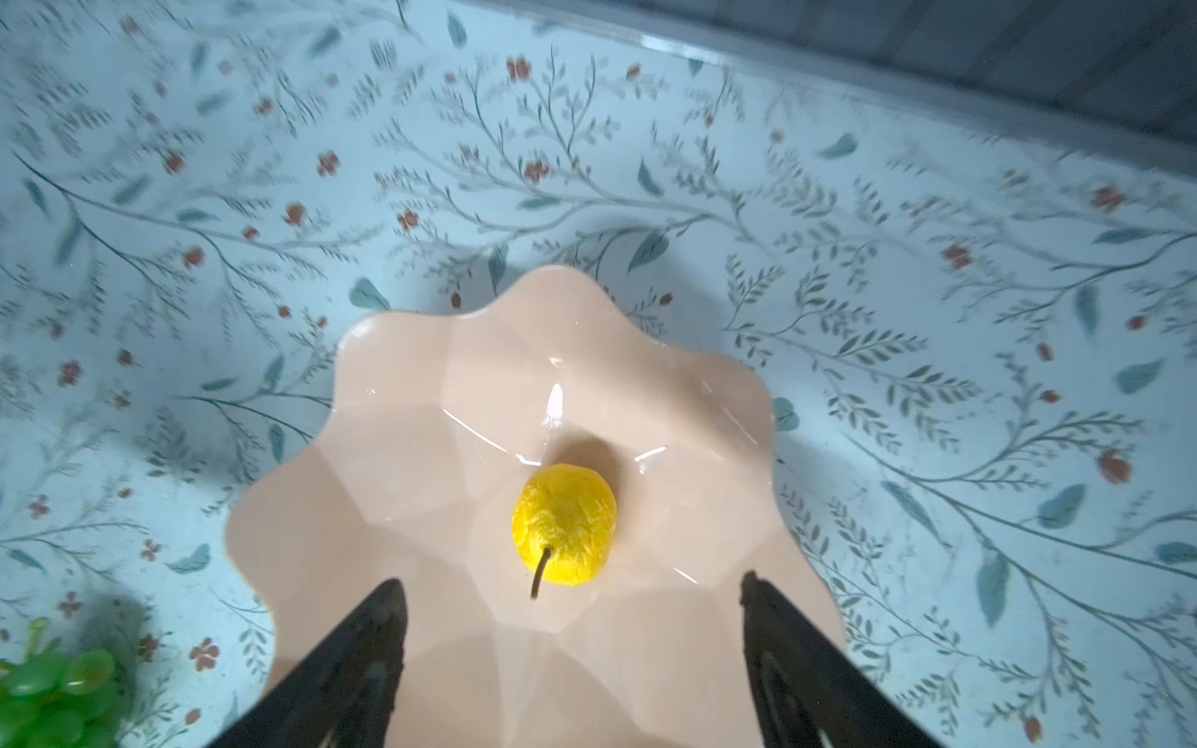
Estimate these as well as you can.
What would you say the width of the yellow fruit at (x=563, y=518) is? -> I'd say 48 mm.
